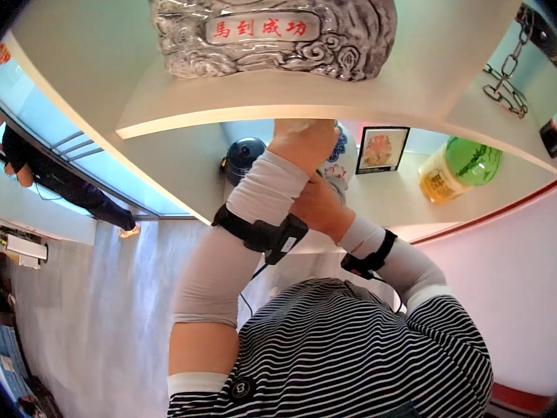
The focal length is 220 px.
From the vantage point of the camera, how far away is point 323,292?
14.44 inches

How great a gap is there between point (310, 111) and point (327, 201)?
20.4 centimetres

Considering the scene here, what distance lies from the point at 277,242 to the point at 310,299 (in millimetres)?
148

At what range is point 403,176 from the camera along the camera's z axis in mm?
565

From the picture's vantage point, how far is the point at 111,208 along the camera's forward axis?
117.8cm

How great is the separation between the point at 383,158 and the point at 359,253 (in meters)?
0.32

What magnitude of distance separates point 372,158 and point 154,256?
149.6 centimetres

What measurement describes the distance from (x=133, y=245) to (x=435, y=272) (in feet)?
6.19

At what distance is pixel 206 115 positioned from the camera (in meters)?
0.17

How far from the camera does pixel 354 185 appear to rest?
1.870ft

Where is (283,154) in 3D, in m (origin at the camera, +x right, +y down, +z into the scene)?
(0.005, -0.059, 0.230)

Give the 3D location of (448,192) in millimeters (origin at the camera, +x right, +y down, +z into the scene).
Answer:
(462, -45, 450)

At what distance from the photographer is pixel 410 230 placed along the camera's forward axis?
23.45 inches

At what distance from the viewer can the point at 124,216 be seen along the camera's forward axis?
1312 millimetres

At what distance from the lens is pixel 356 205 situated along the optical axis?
577 mm

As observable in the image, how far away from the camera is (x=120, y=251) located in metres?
1.47

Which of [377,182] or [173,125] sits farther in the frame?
[377,182]

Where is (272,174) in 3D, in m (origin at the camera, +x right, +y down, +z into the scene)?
(-0.006, -0.036, 0.222)

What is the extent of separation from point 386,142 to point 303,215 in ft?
1.09
